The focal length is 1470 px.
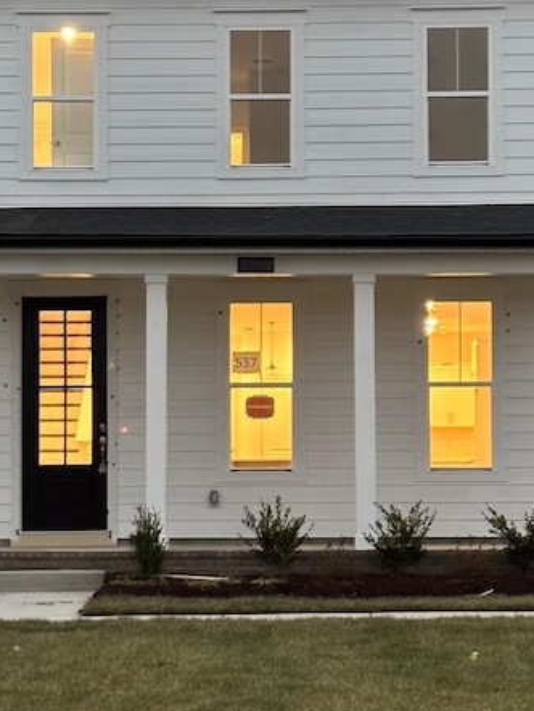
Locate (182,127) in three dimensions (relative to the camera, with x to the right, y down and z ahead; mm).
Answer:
(-784, -2115, 13562)

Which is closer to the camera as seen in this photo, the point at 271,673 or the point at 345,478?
the point at 271,673

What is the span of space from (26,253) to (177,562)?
2.96 m

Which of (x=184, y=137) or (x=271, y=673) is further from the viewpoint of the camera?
(x=184, y=137)

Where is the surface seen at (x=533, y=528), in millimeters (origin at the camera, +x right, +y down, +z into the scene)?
(2209, 1433, 12241)

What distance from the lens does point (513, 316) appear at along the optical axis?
13596 mm

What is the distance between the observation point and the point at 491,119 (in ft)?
44.0

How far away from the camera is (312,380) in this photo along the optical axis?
44.6 ft

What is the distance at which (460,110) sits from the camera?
13505 mm

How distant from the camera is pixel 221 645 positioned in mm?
8684

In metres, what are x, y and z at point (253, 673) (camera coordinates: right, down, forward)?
(-0.07, 1.66, 7.71)

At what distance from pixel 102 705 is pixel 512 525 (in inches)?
272

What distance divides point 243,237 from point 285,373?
1705 millimetres

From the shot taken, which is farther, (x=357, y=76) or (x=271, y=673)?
(x=357, y=76)

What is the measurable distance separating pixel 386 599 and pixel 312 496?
281 cm

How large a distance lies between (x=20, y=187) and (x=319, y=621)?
5.67m

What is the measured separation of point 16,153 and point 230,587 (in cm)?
467

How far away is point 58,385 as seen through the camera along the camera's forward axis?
1360 cm

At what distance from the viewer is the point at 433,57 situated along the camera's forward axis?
534 inches

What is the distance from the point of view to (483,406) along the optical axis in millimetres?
13602

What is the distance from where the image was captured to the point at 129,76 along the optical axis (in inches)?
534
